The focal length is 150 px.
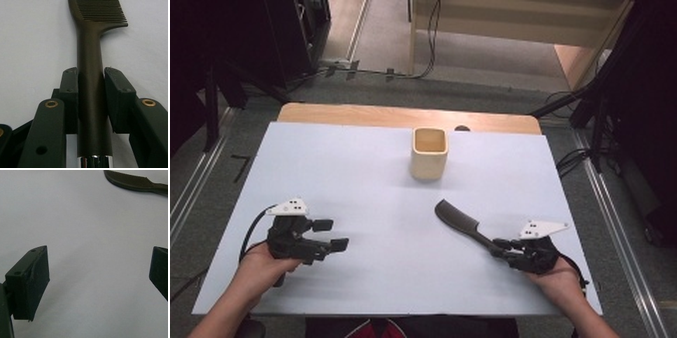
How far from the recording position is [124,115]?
0.07 metres

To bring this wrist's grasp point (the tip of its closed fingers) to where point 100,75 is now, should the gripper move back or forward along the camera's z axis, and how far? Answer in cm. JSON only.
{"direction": "back", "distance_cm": 1.9}

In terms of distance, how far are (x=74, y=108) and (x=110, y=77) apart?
0.03 m

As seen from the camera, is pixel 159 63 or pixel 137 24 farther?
pixel 137 24

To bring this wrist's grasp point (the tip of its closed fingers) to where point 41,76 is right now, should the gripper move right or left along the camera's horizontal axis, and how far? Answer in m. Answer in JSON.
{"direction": "left", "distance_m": 0.041}

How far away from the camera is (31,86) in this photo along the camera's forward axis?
12.1 cm

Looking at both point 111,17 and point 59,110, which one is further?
point 111,17

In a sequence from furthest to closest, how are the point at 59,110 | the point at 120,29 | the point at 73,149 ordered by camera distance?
the point at 120,29 > the point at 73,149 > the point at 59,110

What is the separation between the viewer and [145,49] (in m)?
0.13

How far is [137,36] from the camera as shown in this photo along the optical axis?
0.13 meters

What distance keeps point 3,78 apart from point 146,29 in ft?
0.43

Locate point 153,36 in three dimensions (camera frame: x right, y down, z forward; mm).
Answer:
(60, -41, 132)

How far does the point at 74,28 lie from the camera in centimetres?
14.6

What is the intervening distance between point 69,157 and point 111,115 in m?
0.04

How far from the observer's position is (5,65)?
0.13 meters

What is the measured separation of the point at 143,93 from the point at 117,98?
0.05 meters

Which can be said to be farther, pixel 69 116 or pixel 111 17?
pixel 111 17

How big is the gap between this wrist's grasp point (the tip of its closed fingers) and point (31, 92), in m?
0.05

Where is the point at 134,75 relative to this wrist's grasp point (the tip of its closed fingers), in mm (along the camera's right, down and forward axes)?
(32, -13, 4)

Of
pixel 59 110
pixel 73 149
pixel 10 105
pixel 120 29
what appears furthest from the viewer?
pixel 120 29

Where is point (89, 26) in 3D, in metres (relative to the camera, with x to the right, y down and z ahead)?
(0.004, -0.046, 0.122)

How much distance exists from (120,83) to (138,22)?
91 millimetres

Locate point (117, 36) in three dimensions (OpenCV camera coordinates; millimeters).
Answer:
(30, -41, 134)

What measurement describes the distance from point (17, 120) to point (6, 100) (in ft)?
0.07

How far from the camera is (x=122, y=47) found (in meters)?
0.13

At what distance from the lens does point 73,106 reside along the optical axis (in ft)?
0.24

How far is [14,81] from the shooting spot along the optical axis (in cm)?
12.5
